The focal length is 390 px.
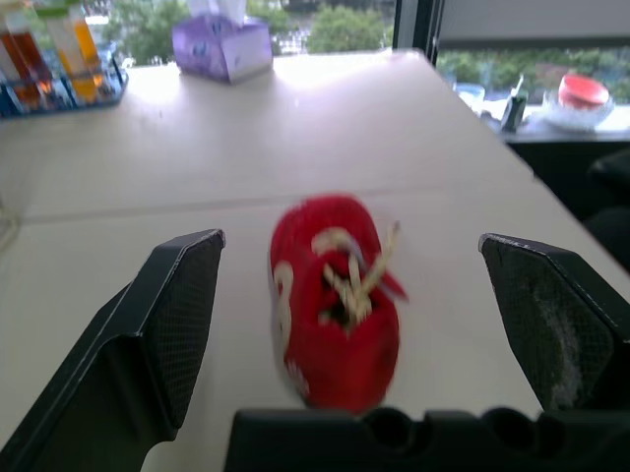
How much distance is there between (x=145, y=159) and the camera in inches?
15.51

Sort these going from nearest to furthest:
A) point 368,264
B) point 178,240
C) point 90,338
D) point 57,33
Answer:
point 90,338 → point 178,240 → point 368,264 → point 57,33

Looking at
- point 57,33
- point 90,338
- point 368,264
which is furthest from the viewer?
point 57,33

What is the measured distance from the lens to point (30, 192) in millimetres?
353

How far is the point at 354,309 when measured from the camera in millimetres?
193

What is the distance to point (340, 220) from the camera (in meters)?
0.253

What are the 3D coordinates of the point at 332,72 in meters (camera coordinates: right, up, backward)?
(0.031, 0.237, -0.574)

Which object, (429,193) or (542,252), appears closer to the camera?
(542,252)

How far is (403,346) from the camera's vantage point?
0.653 feet

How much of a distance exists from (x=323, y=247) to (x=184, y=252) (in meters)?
0.154

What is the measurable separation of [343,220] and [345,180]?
0.091 meters

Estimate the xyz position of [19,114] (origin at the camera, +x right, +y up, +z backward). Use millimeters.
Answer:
(-369, 149, -494)

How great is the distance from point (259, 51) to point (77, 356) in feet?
1.935

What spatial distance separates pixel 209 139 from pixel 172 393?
0.387 m

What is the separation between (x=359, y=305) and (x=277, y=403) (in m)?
0.062

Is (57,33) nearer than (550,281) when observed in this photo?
No

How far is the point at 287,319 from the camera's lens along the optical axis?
20.2 centimetres

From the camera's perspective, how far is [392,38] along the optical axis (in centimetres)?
78.8

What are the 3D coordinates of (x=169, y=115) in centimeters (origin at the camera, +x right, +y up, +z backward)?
(-17.6, 14.6, -48.5)

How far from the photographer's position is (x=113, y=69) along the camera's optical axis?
54.2 centimetres

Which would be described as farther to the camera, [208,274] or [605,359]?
[208,274]

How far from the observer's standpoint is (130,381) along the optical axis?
6.2 cm

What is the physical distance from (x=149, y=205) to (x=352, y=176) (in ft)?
0.573
